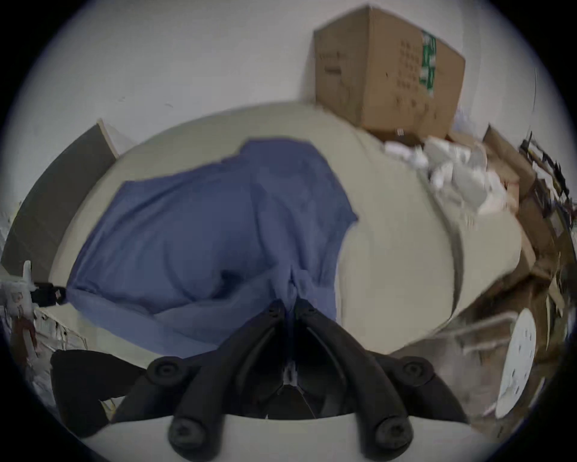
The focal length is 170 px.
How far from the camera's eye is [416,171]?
0.33 meters

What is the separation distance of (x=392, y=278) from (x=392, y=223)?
9.3cm

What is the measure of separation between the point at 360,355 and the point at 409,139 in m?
0.70

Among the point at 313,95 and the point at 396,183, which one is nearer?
the point at 396,183

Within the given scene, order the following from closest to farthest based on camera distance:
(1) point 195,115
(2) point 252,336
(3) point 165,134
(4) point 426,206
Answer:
(2) point 252,336 < (4) point 426,206 < (3) point 165,134 < (1) point 195,115

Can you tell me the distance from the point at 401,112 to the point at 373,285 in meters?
0.66

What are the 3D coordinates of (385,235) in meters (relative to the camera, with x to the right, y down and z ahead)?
(0.141, 0.007, 0.222)

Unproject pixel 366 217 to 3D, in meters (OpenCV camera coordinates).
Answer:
(0.120, -0.022, 0.243)

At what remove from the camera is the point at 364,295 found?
0.17m

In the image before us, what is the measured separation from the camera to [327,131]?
17.60 inches

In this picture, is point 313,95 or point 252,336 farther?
point 313,95

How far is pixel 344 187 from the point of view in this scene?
0.932 ft

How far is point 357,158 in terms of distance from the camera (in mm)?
350

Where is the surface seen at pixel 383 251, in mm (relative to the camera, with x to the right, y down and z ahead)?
(128, 27, 208)

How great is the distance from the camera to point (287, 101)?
0.75 m

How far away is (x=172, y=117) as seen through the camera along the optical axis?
77.7 centimetres

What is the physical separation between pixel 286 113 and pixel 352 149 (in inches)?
14.81

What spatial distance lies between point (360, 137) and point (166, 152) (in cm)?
63.7

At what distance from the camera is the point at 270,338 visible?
72mm

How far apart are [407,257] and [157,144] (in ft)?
3.03

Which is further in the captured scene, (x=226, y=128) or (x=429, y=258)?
(x=226, y=128)

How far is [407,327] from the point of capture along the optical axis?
0.15 meters

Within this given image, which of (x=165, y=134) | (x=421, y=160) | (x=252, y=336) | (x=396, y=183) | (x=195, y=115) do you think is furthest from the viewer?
(x=195, y=115)
